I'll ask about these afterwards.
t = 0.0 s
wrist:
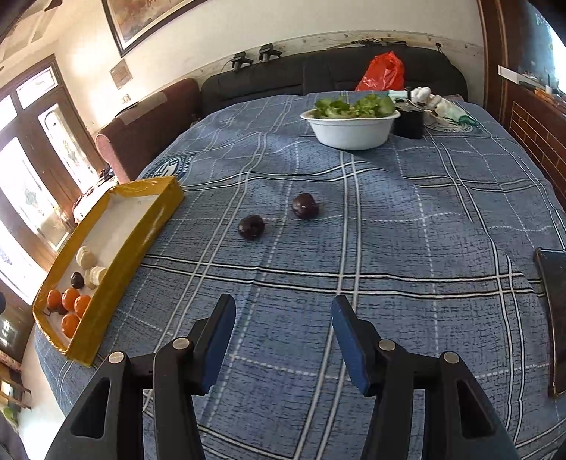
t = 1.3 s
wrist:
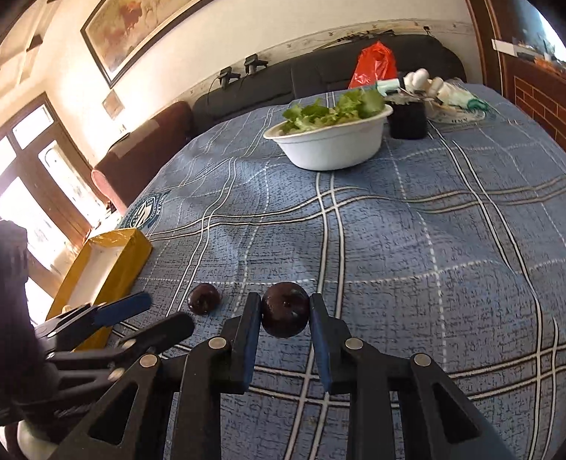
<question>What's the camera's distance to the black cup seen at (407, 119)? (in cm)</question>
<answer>23.1 centimetres, roughly.</answer>
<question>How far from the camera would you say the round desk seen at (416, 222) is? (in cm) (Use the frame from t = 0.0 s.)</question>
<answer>I'd estimate 20.9 centimetres.</answer>
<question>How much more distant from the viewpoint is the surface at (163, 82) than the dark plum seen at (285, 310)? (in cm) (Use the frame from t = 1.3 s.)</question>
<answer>141.4 centimetres.</answer>
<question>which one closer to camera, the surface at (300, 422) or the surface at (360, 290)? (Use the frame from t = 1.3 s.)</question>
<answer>The surface at (300, 422) is nearer the lens.</answer>
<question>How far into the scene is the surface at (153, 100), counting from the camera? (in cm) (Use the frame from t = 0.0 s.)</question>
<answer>124.6 centimetres or so.</answer>
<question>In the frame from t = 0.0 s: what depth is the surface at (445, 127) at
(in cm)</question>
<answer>It's 32.6 centimetres away.</answer>
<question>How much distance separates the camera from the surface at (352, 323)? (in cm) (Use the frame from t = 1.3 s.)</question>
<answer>The depth is 13.4 centimetres.</answer>
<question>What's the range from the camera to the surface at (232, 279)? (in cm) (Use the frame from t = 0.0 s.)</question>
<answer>22.1 centimetres or so.</answer>
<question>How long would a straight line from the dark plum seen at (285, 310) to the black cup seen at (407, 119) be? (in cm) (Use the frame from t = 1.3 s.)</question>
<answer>roughly 26.7 centimetres</answer>
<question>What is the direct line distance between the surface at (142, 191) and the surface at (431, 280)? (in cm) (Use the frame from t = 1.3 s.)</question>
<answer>Roughly 62.5 centimetres in a straight line.</answer>
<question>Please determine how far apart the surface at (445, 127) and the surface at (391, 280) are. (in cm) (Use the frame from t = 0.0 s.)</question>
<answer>Best guess: 36.1 centimetres.</answer>
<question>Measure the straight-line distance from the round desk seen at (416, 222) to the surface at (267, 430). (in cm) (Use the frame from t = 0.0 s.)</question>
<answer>The distance is about 23.2 centimetres.</answer>
